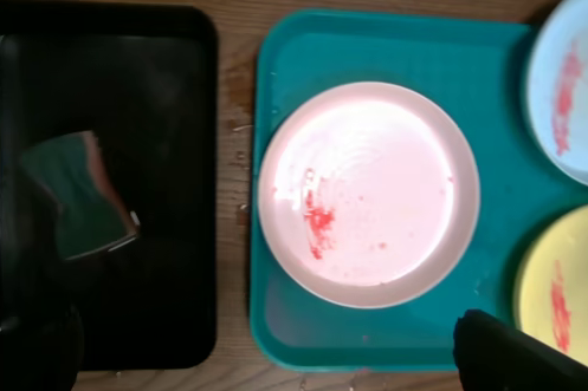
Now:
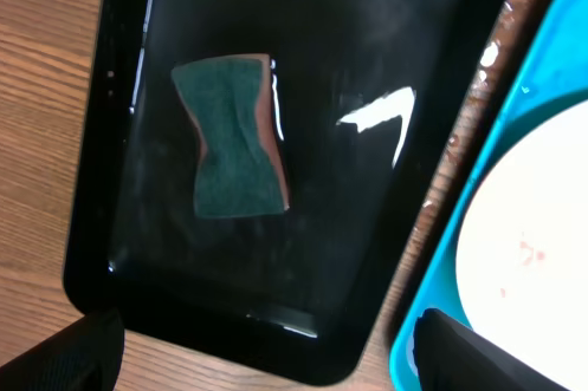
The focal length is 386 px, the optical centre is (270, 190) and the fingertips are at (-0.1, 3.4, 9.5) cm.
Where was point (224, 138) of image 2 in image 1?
[68, 194]
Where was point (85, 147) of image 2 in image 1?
out of view
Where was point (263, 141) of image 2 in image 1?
[100, 188]
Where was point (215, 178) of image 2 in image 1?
[69, 226]
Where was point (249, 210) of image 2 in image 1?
[102, 243]
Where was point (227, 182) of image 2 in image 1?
[79, 225]
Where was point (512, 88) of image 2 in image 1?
[256, 111]
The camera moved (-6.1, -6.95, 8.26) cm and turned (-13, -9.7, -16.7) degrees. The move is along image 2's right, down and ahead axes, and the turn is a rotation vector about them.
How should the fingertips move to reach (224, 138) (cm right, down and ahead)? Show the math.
Same point in image 1: (68, 194)
Lens distortion: small
With the camera's turn undone = (68, 194) rotated by (13, 9.7, 16.7) degrees = (158, 61)
Disparity in y = 61 - 138 = -77 px
Pixels from centre = 61 - 190 = -129 px
Depth = (focal length * move down - pixels from centre * move ahead) / disparity = (386 * (-6.95) - (-129) * 8.26) / (-77) = (-2682.7 - (-1065.54)) / (-77) = -1617.16 / (-77) = 21.0 cm
Right of the camera = (x - centre x) * depth / focal length = (224 - 270) * 21.0 / 386 = -2.5 cm
Down from the camera = (y - centre y) * depth / focal length = (138 - 190) * 21.0 / 386 = -2.8 cm
Offset = (right, down, depth) - fingertips = (-2.5, -2.8, 21.0) - (-0.1, 3.4, 9.5) = (-2.4, -6.2, 11.5) cm
Between the fingers? no
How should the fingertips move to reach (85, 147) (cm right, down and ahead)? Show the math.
Same point in image 1: out of view, so can't triangulate
Estimated depth ~ 21.2 cm
Right of the camera = (x - centre x) * depth / focal length = (85 - 270) * 21.2 / 386 = -10.2 cm
Down from the camera = (y - centre y) * depth / focal length = (147 - 190) * 21.2 / 386 = -2.4 cm
Offset = (right, down, depth) - fingertips = (-10.2, -2.4, 21.2) - (-0.1, 3.4, 9.5) = (-10.1, -5.8, 11.7) cm
Between the fingers? no
